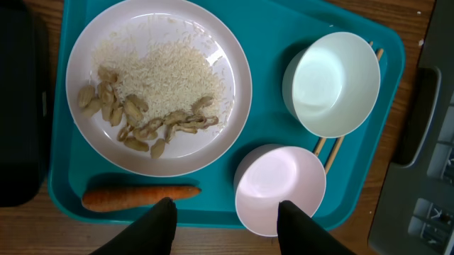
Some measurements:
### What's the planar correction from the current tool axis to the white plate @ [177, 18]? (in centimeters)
It's 5.1 cm to the left and 6.9 cm up in the gripper's frame.

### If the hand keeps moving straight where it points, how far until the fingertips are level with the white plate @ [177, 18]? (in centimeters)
The white plate @ [177, 18] is 19.0 cm ahead.

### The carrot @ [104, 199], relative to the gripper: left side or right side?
From what I can see, left.

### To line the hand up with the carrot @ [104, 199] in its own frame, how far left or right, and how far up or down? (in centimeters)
To center the carrot @ [104, 199] on the tool axis, the gripper moves 13.2 cm to the left and 10.5 cm down.

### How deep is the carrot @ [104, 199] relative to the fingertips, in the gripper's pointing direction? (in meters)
That'd be 0.116 m.

